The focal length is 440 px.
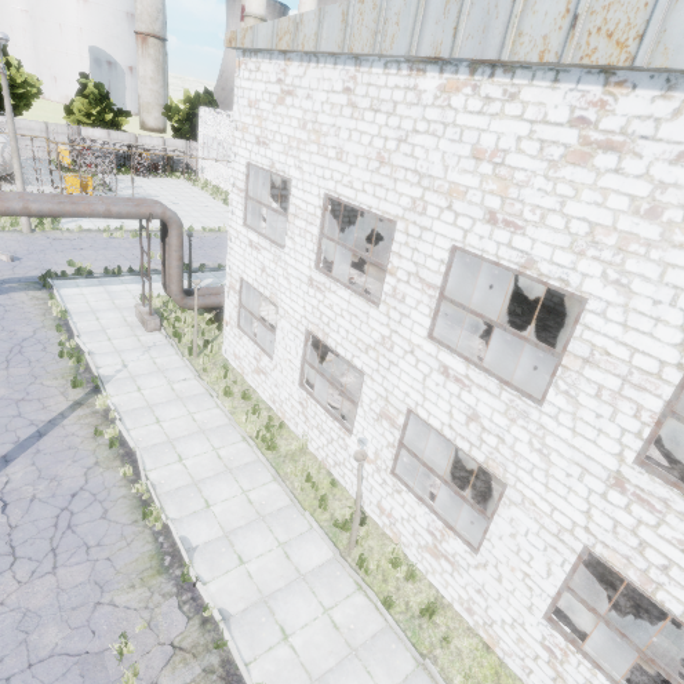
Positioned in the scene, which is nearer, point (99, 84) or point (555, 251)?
point (555, 251)

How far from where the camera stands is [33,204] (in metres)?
15.4

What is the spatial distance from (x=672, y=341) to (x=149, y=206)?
57.6 feet

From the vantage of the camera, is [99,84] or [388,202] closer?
[388,202]

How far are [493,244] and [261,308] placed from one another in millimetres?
12423

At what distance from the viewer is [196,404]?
51.5 ft

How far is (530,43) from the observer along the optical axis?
6610 mm

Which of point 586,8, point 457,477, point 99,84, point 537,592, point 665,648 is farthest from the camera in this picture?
point 99,84

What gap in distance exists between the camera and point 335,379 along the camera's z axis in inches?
701

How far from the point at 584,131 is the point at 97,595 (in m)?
12.6

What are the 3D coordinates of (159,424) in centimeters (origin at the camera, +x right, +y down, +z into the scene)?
(-581, 264, 1454)

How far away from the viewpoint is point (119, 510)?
11.4 meters

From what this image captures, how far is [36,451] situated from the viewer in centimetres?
1279

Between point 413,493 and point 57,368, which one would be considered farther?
point 57,368

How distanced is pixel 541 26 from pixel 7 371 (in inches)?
711

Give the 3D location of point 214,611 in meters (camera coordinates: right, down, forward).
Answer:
(-2.64, 5.63, 9.38)

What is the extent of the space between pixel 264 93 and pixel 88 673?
14454mm

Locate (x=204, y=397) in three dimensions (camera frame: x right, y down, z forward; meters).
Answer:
(-4.86, 2.00, 16.13)

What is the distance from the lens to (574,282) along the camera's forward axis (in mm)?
6912

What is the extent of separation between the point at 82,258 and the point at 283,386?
17.8 metres

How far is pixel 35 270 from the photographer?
23504 millimetres

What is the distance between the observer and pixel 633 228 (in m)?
6.13

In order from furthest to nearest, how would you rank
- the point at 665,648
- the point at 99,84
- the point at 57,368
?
the point at 99,84
the point at 57,368
the point at 665,648
